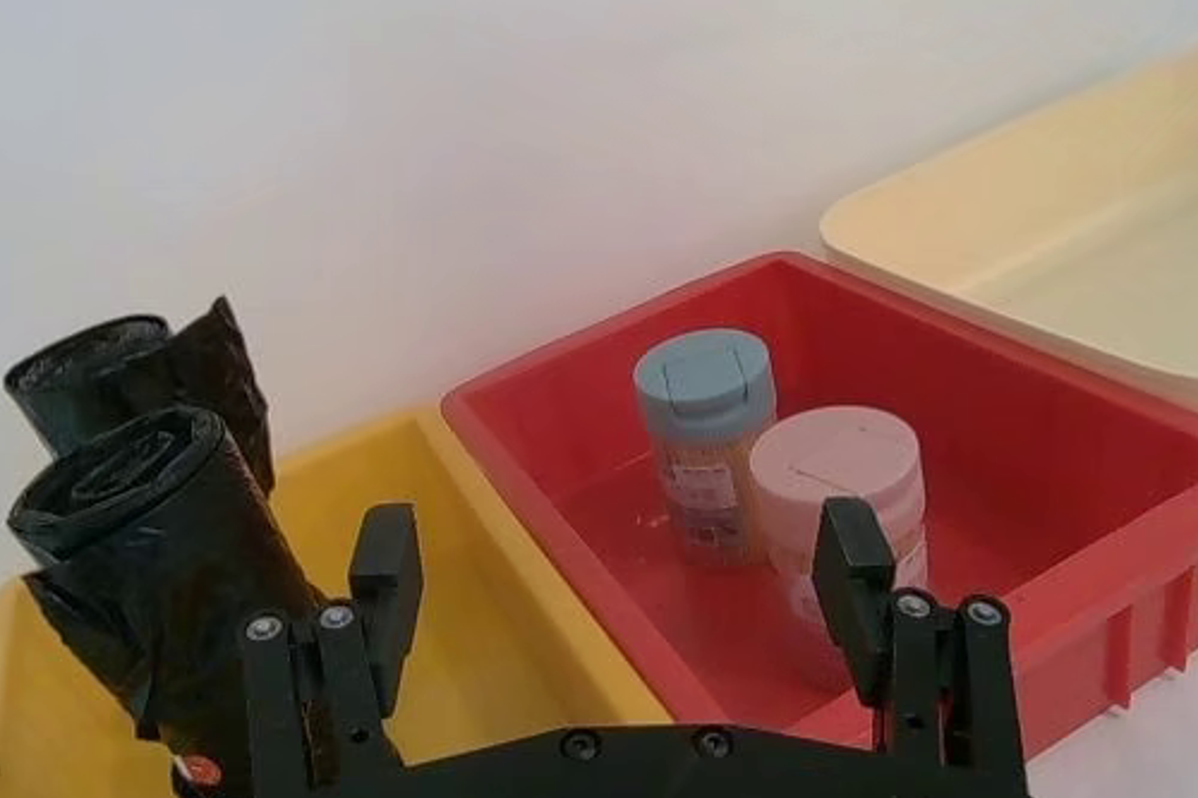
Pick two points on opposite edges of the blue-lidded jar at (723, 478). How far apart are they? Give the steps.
True size ~ 8.8 cm
Opposite edges: (694, 331), (740, 562)
Apparent size = sqrt((740 - 694)**2 + (562 - 331)**2) = 236 px
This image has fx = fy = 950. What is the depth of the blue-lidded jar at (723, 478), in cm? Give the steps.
Depth = focal length * true size / apparent size = 950 * 8.8 / 236 = 35.4 cm
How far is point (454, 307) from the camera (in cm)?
45.8
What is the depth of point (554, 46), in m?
0.431
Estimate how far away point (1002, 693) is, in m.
0.137
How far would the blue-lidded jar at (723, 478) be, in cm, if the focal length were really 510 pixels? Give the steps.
Depth = focal length * true size / apparent size = 510 * 8.8 / 236 = 19.0 cm
